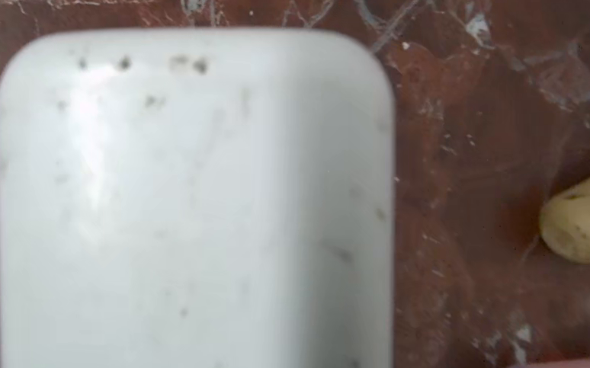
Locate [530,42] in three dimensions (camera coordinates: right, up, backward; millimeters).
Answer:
(93, 56, -229)

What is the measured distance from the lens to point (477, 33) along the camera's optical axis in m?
0.221

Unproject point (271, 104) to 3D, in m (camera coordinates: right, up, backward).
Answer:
(-0.003, 0.009, -0.061)

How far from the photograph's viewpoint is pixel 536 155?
8.90 inches

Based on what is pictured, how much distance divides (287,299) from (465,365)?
164 mm

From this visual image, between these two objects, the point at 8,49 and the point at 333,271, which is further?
the point at 8,49

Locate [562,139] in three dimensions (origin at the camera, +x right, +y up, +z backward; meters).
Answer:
(0.102, 0.019, -0.231)

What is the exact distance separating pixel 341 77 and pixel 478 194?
0.163 metres

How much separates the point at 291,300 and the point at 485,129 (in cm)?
17.4

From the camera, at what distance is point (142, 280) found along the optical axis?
0.061 meters

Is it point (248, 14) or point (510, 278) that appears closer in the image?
point (248, 14)

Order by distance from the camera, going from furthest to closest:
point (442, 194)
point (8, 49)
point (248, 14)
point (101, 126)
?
point (442, 194), point (248, 14), point (8, 49), point (101, 126)

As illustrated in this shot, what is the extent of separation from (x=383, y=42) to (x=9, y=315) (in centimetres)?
17.4

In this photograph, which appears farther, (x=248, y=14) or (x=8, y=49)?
(x=248, y=14)

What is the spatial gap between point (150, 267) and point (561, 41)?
222 millimetres

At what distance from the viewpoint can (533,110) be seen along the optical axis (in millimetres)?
227

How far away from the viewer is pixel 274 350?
0.065 meters

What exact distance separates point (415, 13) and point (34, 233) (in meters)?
0.185

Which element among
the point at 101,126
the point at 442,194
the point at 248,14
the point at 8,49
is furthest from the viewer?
the point at 442,194

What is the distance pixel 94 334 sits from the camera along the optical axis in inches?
2.43

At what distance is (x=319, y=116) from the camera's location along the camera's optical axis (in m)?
0.064

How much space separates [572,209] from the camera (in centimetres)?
20.7

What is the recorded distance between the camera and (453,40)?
0.713ft
